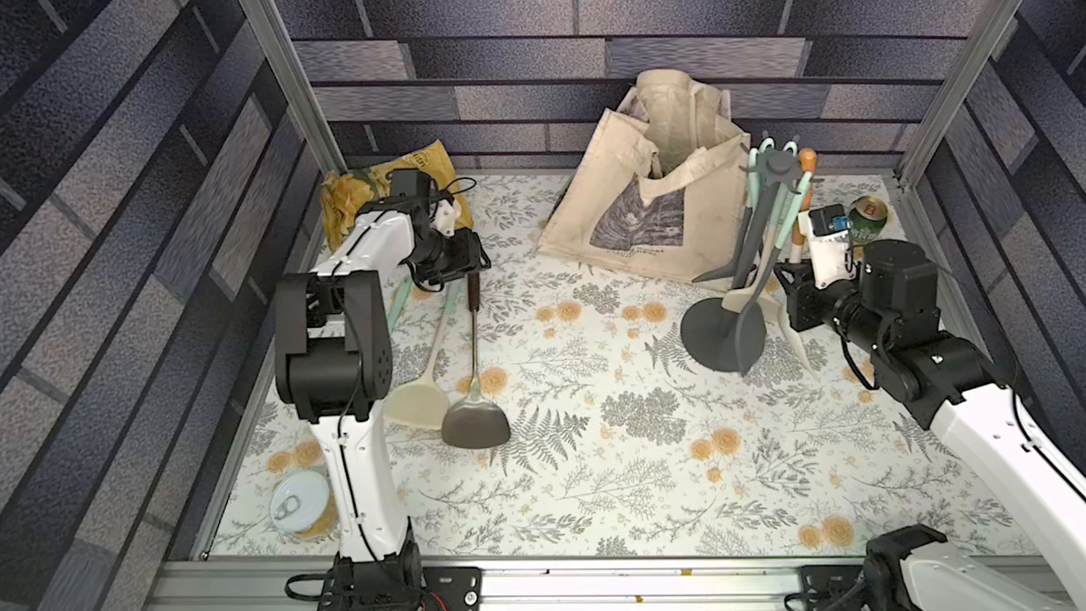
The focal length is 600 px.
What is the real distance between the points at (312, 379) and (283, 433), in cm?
43.3
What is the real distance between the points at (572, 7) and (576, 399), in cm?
63.8
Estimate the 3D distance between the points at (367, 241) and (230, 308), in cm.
42.2
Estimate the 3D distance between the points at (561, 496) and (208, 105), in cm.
75.1
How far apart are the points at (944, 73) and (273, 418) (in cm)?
127.7
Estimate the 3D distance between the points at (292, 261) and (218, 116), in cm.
32.2
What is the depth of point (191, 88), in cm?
82.4
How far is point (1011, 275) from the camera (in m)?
0.971
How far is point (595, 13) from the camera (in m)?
1.010
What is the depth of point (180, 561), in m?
0.808
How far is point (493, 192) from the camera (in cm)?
119.7
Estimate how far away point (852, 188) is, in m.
1.217
